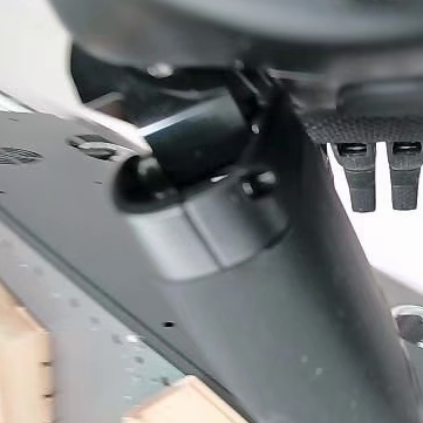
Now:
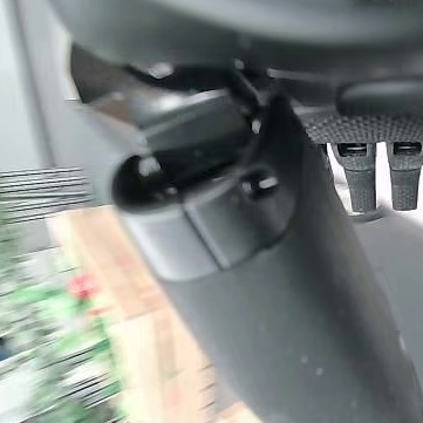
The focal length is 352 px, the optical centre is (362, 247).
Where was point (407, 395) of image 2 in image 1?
on the gripper
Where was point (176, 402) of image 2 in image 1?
out of view
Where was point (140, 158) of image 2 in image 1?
on the gripper
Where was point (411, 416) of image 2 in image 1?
on the gripper
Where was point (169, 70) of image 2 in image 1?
on the gripper
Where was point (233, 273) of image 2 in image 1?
on the gripper
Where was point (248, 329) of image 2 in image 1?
on the gripper
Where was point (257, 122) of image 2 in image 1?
on the gripper
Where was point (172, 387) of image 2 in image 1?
out of view
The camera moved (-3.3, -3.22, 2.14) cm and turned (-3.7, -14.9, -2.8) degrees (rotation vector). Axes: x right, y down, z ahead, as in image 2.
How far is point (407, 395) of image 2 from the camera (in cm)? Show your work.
Match in image 1: it moves with the camera, so can't triangulate
Estimated depth ≈ 9.1 cm
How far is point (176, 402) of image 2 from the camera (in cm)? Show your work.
Match in image 1: out of view, so can't triangulate
Estimated depth ≈ 66.2 cm
